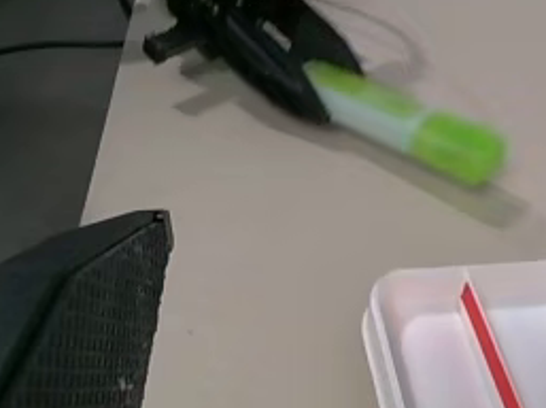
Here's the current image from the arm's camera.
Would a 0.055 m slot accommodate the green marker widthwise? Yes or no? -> yes
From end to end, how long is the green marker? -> At its longest, the green marker measures roughly 0.098 m.
